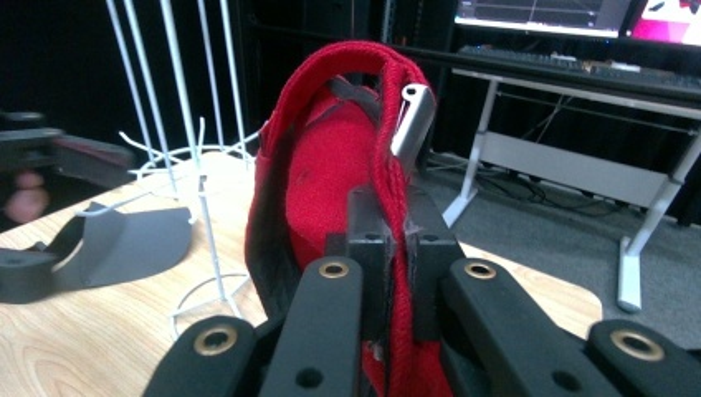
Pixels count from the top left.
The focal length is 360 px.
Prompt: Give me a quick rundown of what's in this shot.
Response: A black gripper is holding a red fabric item that looks like a cap, with a metal clasp on it. Behind it are a white wire rack and a grey curved item on a light wood tabletop, with another dark gripper-like device at the left. A desk with screens stands in the background.

Prompt: Find the depth of the red strap near <395, 215>.
Response: 90 millimetres

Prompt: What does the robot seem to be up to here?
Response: It seems to be handling a red cap-like item near a white wire rack, maybe to hang it up.

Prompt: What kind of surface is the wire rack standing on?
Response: It's standing on a light wood-grain tabletop.

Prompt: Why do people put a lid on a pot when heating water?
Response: The lid traps heat, so the water boils faster.

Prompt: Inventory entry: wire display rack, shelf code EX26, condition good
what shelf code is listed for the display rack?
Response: EX26

